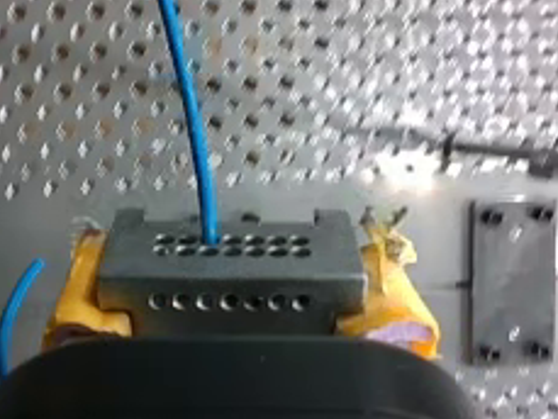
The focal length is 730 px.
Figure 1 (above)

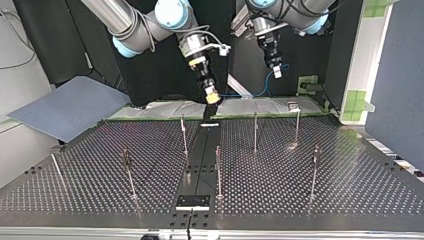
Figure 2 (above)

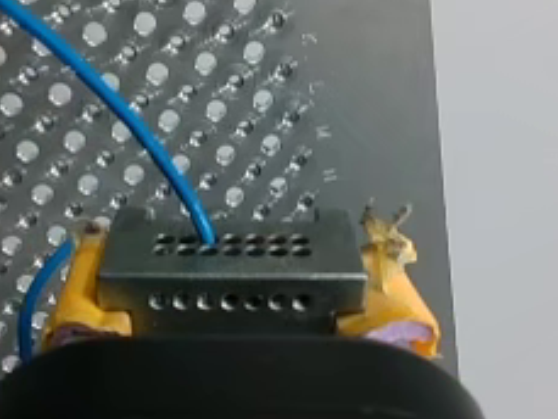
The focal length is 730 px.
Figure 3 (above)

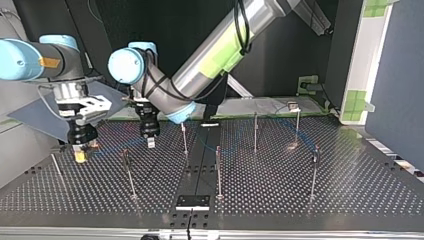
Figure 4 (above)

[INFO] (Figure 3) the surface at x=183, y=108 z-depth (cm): 33
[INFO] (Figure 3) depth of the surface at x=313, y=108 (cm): 34
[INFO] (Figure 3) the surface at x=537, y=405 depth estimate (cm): 81
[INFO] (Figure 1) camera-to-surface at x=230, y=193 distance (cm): 43
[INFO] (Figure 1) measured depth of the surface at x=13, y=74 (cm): 40
